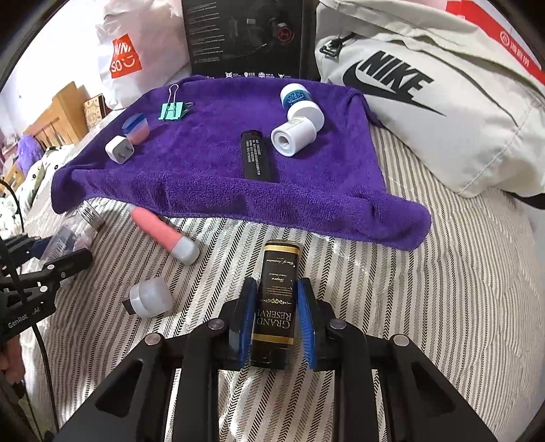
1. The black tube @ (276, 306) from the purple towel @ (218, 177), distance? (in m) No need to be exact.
Around 0.08 meters.
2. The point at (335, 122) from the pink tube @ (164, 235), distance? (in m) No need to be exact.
Around 0.21 meters.
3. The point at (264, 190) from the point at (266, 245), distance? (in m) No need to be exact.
Around 0.03 meters.
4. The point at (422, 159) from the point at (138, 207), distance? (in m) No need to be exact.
Around 0.29 meters.
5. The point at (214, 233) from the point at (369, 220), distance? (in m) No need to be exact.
Around 0.10 meters.
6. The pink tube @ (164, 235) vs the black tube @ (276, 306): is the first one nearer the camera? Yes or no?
No.
